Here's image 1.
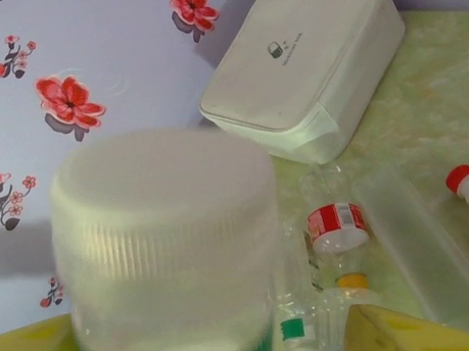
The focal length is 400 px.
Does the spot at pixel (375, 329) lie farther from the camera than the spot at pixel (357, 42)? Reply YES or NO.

NO

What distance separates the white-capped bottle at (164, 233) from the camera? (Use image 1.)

approximately 6.0 centimeters

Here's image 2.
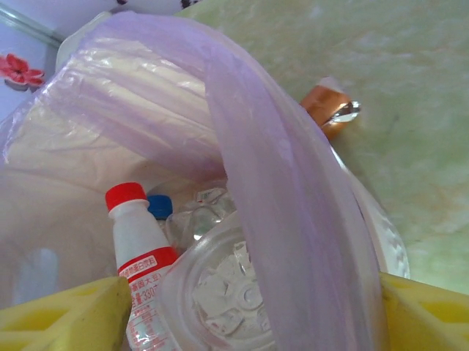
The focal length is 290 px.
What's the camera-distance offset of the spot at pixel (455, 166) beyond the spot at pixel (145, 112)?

approximately 12.3 centimeters

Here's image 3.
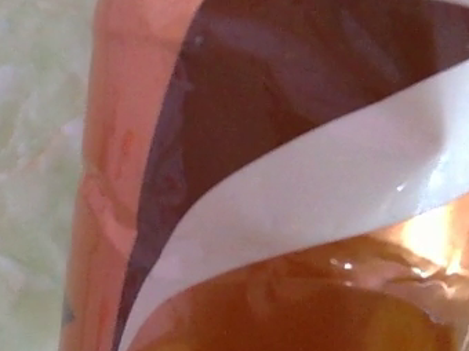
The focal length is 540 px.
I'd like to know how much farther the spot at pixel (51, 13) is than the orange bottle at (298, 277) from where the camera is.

approximately 9.5 centimeters

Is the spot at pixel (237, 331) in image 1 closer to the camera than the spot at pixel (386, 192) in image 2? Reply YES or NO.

YES

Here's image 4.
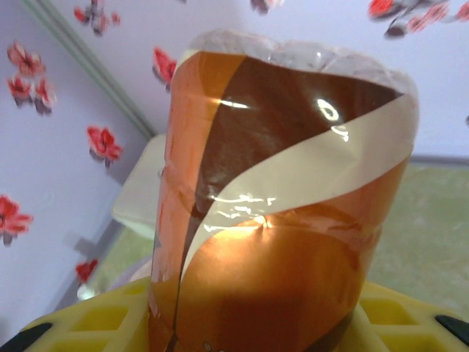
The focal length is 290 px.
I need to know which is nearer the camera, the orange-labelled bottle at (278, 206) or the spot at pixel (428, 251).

the orange-labelled bottle at (278, 206)

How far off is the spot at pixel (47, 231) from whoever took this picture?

approximately 65.3 centimeters

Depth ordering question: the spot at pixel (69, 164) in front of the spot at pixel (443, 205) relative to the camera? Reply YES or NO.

NO

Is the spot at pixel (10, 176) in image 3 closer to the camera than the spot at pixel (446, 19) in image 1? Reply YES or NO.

YES

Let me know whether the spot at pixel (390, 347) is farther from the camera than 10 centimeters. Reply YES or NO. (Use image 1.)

NO

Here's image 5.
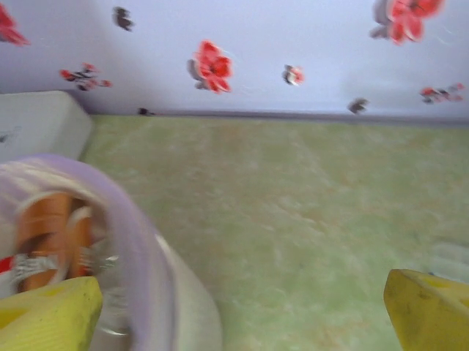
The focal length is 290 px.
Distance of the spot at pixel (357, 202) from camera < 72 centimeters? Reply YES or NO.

YES

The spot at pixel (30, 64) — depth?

approximately 62.5 centimeters

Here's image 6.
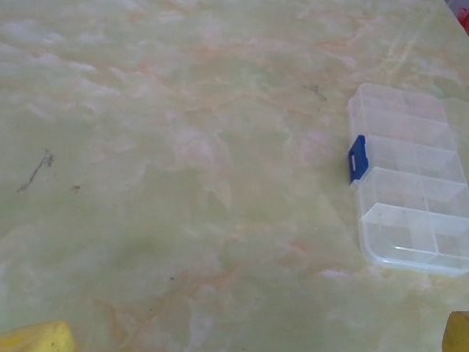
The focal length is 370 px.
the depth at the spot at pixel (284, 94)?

approximately 26.6 centimeters

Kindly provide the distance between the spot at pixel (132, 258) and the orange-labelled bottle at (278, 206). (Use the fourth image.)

approximately 68.6 centimeters

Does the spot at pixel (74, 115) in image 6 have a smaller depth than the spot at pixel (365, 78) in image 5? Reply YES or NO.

YES

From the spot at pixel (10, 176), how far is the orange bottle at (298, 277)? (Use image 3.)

approximately 12.2 centimeters

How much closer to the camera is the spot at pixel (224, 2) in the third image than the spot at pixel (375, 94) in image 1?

48.9 centimeters

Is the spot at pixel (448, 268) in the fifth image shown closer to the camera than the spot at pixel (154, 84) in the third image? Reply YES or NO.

NO

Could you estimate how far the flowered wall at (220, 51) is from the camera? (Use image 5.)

approximately 51.6 centimeters

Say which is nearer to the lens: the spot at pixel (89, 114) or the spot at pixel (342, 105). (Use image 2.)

the spot at pixel (89, 114)

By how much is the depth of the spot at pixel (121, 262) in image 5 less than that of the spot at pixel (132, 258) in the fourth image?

48.6 centimeters

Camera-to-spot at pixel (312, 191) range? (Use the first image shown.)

approximately 51.6 centimeters

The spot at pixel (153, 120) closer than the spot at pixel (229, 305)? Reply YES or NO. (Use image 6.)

NO

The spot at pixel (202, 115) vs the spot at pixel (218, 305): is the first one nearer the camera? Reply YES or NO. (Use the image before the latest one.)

NO

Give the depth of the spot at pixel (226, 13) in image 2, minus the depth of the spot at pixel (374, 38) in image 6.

19.1 centimeters

